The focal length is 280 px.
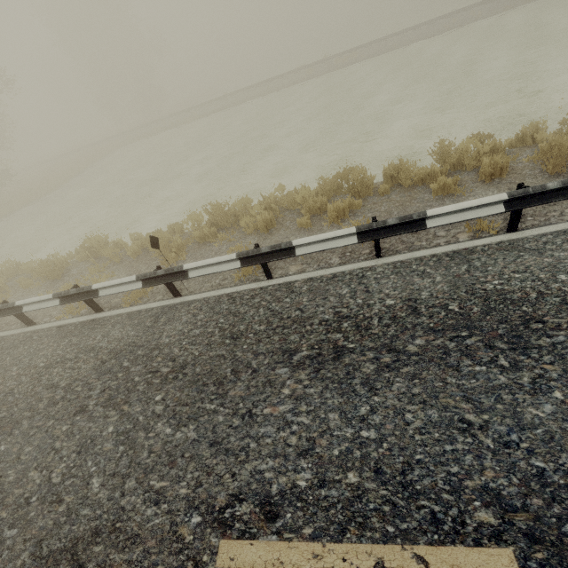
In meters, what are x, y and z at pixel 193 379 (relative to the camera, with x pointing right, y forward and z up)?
(-1.24, 3.92, -1.32)

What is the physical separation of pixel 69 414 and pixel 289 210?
6.07m

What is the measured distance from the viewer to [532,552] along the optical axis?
6.33ft

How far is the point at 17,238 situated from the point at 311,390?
2005 cm

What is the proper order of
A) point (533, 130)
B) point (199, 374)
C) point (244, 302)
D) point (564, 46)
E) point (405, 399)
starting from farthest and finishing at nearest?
point (564, 46)
point (533, 130)
point (244, 302)
point (199, 374)
point (405, 399)

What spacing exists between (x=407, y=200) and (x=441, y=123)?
662 centimetres

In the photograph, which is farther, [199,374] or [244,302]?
[244,302]

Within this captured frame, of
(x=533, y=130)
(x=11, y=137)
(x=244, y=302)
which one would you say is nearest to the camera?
(x=244, y=302)

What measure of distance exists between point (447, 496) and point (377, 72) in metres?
28.8

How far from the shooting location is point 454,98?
39.7ft

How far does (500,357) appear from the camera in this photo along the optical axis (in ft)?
9.66

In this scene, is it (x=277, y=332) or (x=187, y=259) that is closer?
(x=277, y=332)

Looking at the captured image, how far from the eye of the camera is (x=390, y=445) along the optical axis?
8.67 feet

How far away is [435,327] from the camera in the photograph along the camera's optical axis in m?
3.44

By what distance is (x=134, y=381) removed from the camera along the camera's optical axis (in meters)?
4.23

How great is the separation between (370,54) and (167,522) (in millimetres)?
34371

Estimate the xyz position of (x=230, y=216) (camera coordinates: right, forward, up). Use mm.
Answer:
(-1432, 7574, 1811)

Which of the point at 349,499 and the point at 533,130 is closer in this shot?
the point at 349,499

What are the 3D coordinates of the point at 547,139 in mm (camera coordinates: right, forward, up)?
(5545, 5984, 3039)

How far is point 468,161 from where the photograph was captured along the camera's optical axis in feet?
20.2

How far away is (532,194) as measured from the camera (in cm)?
380

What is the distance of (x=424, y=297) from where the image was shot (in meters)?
3.84
